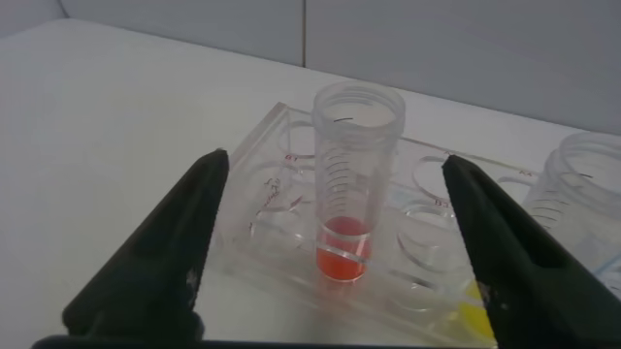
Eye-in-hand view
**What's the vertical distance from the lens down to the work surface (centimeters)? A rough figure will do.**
around 18 centimetres

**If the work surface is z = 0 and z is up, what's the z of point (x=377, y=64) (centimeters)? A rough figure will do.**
around 2 centimetres

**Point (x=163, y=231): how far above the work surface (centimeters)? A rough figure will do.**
around 11 centimetres

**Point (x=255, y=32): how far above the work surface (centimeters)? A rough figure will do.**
around 3 centimetres

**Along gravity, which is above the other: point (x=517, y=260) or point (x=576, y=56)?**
point (x=517, y=260)

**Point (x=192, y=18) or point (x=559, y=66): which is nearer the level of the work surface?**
point (x=192, y=18)

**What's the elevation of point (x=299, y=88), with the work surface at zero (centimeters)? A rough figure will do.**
around 0 centimetres

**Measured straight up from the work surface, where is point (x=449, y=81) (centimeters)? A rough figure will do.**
around 2 centimetres

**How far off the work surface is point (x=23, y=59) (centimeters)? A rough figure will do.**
around 0 centimetres

